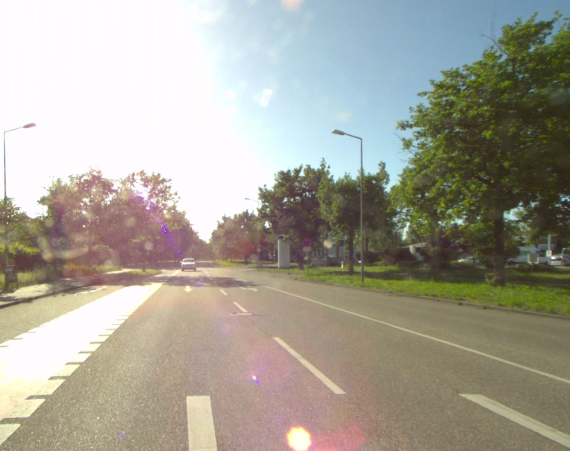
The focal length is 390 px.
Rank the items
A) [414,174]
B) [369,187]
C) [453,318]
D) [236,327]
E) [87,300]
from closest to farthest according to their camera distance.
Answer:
[236,327] → [453,318] → [87,300] → [414,174] → [369,187]

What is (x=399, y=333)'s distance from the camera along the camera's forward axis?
9195 mm

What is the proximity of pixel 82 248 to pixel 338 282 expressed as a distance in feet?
197

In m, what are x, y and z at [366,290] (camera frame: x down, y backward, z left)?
(3.32, -20.76, -3.78)

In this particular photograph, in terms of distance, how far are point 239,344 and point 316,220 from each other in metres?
33.5

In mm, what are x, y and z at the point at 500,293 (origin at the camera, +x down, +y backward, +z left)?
(2611, -16535, -7524)

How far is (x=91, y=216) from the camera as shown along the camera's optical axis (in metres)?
39.4

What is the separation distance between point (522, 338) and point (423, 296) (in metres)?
7.84

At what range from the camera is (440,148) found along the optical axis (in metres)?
15.5

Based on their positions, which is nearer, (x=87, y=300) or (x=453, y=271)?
(x=87, y=300)

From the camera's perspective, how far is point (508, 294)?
1641 centimetres

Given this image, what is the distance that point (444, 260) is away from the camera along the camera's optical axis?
36.5 metres

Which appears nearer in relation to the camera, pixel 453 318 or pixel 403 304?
pixel 453 318

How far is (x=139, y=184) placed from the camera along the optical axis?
39.6 m

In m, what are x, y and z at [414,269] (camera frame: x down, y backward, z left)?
(3.95, -37.48, -10.60)

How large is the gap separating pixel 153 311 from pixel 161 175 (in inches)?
1193

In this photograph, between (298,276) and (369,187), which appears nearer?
(369,187)

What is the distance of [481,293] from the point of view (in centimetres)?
1643

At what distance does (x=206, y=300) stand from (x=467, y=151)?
10.3 m

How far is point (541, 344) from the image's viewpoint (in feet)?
29.8

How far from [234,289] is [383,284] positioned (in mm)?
8612

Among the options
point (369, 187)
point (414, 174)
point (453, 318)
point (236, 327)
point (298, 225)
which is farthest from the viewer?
point (298, 225)

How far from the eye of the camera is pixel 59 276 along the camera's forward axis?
983 inches
